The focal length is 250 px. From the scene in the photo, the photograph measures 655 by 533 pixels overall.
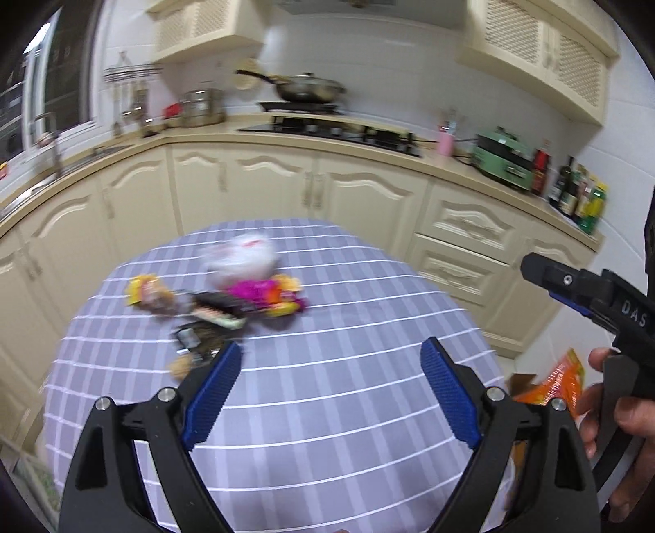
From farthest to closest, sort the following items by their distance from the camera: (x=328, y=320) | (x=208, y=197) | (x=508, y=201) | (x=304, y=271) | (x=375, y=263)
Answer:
(x=208, y=197) → (x=508, y=201) → (x=375, y=263) → (x=304, y=271) → (x=328, y=320)

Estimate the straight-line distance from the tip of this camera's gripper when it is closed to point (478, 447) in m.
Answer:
0.09

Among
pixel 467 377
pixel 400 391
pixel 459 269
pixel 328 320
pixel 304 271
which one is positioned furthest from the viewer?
pixel 459 269

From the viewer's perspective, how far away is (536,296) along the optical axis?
0.81 meters

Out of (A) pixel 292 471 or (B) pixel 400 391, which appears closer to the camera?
(A) pixel 292 471

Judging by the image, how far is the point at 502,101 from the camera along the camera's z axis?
0.83 m

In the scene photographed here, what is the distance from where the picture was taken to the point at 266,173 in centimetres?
91.2

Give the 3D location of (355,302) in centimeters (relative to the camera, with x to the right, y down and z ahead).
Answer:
(3.2, 3.5, 30.9)

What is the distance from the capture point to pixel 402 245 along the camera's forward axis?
91.4 centimetres

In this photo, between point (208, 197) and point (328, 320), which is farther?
point (208, 197)

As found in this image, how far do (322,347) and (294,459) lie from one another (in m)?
0.12

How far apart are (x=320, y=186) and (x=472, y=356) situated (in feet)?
2.56

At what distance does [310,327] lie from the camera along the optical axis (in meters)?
0.27

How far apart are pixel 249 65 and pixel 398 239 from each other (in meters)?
1.37

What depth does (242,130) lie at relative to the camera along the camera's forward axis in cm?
89.9

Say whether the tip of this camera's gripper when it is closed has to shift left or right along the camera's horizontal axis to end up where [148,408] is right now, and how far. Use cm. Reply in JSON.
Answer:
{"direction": "left", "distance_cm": 5.8}

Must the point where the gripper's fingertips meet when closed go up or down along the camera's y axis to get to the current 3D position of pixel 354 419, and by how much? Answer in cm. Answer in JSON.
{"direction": "down", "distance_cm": 9.2}

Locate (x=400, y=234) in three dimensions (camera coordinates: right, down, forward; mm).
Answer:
(260, -144, 893)

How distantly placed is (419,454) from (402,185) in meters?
0.78

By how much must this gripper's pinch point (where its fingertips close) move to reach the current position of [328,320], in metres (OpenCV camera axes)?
(-0.001, 0.017, 0.152)

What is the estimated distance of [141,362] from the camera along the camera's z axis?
0.20 meters

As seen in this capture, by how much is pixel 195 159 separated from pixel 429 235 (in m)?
1.07

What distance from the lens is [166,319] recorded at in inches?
9.79

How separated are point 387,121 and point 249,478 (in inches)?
55.88

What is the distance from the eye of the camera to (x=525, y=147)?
652 millimetres

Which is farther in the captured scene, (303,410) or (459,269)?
(459,269)

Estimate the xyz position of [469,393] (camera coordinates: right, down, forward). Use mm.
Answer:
(48, 41, 69)
